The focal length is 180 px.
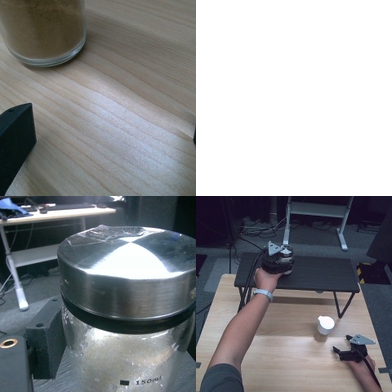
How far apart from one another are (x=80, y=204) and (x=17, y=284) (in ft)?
3.16

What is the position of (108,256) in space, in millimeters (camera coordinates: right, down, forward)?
(4, -13, 62)

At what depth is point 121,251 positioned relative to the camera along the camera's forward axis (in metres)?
0.07

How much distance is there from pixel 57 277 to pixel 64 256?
205.2 cm

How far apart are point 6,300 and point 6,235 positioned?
1.983 ft

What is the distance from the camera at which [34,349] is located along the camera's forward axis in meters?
0.07

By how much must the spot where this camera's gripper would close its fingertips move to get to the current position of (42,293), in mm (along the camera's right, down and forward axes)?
(-552, -12, 1655)

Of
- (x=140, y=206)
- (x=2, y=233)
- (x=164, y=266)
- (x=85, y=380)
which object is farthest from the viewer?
(x=2, y=233)

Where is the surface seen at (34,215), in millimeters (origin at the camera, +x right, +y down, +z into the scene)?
(-468, -586, 1339)

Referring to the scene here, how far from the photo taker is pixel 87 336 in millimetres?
69

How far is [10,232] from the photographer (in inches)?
66.58

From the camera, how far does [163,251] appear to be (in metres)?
0.06

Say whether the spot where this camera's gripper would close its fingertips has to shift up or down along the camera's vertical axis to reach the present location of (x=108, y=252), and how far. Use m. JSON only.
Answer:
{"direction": "up", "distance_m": 0.023}

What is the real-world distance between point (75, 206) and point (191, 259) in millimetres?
1777

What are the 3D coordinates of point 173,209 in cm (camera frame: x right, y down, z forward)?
(41.5, -46.5, 94.6)

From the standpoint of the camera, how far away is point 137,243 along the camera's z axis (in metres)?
0.07

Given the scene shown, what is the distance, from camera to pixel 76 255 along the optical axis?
0.06 meters

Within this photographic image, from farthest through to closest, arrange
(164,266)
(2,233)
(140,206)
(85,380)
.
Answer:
(2,233)
(140,206)
(85,380)
(164,266)

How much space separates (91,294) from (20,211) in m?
1.54

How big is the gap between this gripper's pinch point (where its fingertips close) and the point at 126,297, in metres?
0.06

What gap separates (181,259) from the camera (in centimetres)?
5.9

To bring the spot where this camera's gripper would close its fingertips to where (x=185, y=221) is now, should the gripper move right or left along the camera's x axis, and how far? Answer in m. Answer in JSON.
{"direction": "right", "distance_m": 0.456}

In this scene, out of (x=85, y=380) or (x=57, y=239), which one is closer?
(x=85, y=380)

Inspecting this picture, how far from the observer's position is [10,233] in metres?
1.70

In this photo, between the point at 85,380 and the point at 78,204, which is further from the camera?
the point at 78,204

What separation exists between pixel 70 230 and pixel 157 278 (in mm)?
1971

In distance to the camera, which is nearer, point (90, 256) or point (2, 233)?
point (90, 256)
